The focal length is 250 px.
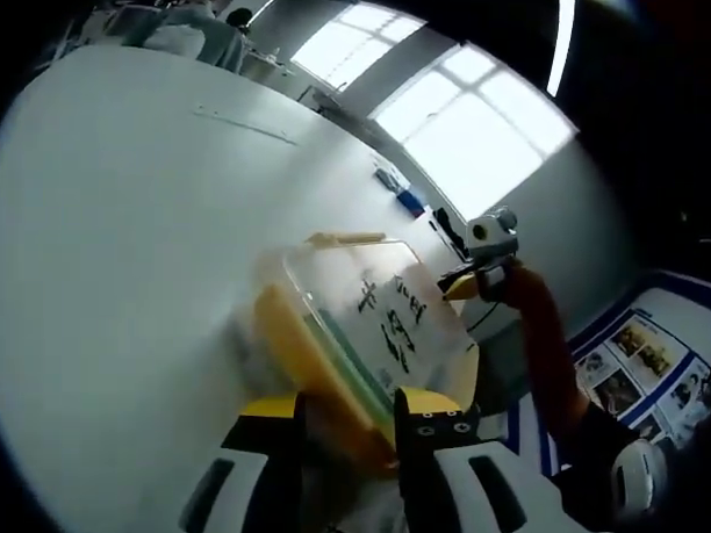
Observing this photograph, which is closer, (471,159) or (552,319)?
(552,319)

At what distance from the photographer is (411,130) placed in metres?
2.24

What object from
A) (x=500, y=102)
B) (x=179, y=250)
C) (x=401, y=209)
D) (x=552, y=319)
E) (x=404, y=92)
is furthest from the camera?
(x=404, y=92)

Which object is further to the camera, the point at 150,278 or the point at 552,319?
the point at 552,319

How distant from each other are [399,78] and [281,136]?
2489 mm

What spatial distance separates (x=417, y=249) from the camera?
68.5 centimetres

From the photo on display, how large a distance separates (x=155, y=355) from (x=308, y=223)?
0.27 meters

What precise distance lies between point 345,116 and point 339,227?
251.3 centimetres

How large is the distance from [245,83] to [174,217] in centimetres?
90.3

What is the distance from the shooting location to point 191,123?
0.28 meters

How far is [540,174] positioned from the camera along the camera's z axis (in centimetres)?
163.0

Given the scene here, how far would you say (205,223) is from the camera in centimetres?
20.5

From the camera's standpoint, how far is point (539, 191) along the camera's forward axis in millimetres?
1660

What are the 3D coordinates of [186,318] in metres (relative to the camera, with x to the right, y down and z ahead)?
(-0.120, 0.035, 0.141)

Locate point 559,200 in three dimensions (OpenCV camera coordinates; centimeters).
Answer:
(180.5, -62.4, 156.7)

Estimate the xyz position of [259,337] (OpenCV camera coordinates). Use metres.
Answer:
(-0.076, 0.055, 0.179)

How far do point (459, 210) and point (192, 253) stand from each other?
2289 mm

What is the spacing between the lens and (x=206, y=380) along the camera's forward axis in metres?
0.13

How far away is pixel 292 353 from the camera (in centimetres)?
12.4

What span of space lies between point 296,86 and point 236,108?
110.06 inches

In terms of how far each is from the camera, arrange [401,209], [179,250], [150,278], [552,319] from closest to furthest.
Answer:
[150,278] → [179,250] → [552,319] → [401,209]

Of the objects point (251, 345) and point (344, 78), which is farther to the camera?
point (344, 78)

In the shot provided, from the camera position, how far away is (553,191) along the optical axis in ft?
5.21
